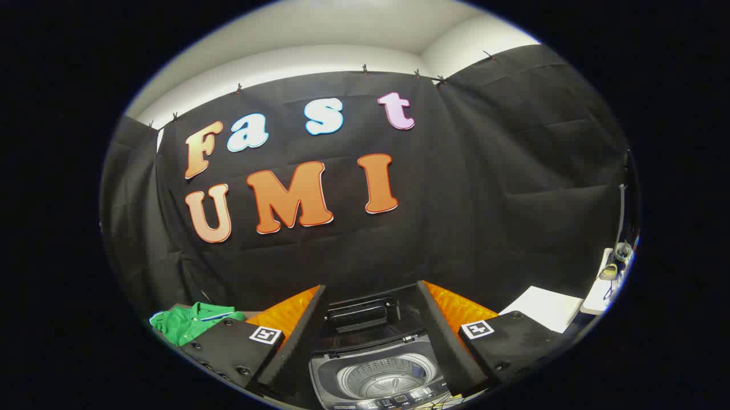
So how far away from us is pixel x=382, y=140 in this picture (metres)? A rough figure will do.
0.91 metres
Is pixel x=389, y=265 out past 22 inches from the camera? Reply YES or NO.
YES
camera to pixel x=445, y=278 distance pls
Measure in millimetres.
977 millimetres
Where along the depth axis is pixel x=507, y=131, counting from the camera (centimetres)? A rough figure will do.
77 centimetres
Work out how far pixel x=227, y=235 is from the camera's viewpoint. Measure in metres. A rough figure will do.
0.74 metres
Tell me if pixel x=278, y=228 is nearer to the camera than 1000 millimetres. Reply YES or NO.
YES
